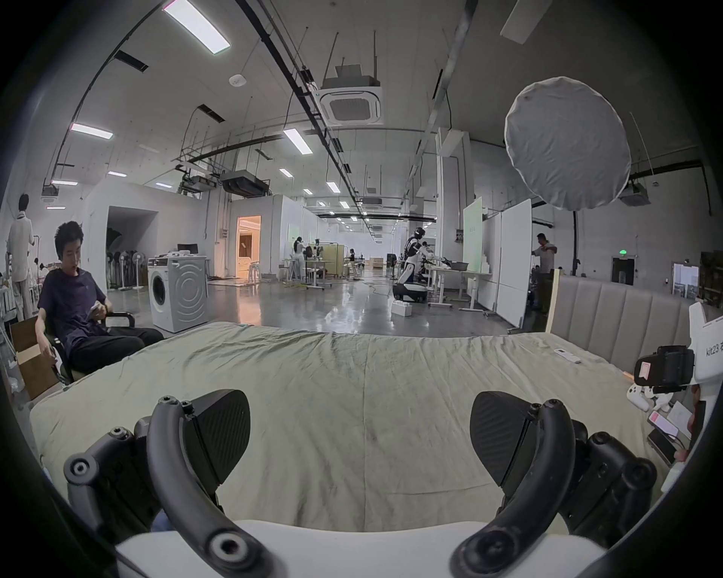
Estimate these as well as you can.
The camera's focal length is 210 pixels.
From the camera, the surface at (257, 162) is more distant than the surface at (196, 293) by 3.74 meters.
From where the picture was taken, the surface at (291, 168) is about 6.62 meters away.
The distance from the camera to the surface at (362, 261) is 7.33 meters.
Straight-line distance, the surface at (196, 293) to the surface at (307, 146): 3.91 meters.
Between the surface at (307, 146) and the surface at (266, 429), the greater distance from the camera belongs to the surface at (307, 146).
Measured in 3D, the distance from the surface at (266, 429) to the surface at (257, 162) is 7.77 meters.
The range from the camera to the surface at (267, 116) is 3.89 meters.
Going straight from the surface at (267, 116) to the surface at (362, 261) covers 5.38 meters.
